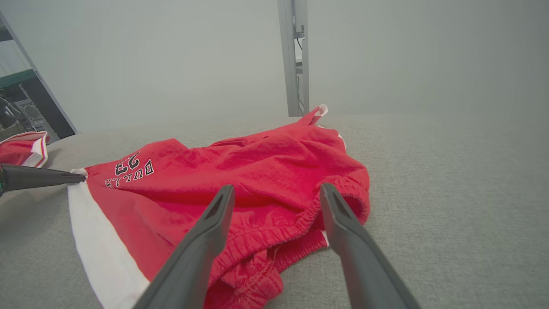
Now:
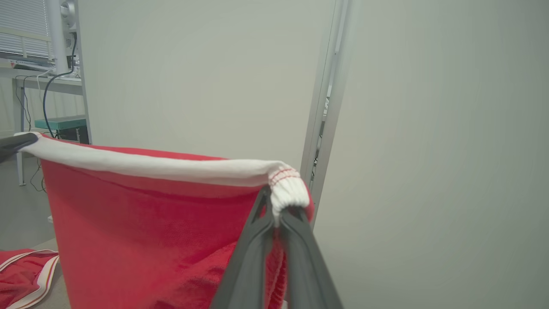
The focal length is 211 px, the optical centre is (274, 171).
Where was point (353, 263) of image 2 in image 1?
[352, 85]
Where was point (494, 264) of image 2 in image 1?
[490, 20]
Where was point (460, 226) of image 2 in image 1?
out of view
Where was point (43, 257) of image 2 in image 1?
[30, 141]
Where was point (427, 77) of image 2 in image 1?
out of view
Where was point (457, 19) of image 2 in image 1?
out of view
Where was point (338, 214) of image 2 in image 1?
[325, 33]
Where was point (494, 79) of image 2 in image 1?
out of view
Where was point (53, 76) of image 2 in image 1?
out of view
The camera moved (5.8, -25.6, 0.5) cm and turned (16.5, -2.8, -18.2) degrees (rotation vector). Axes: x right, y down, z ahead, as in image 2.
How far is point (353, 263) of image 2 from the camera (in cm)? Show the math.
In image 1: (352, 85)
Lens distortion: small
Corrected for the turn = (352, 85) rotated by (-16.5, 2.8, 18.2) degrees = (372, 177)
Disparity in y = 177 - 263 = -86 px
Pixels from centre = 177 - 171 = 6 px
Depth = (focal length * move down - pixels from centre * move ahead) / disparity = (211 * (-25.6) - 6 * 0.5) / (-86) = (-5401.6 - 3) / (-86) = -5404.6 / (-86) = 62.8 cm
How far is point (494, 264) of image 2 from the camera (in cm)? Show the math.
In image 1: (490, 20)
Lens distortion: too large to triangulate
Estimated depth ≈ 47.1 cm
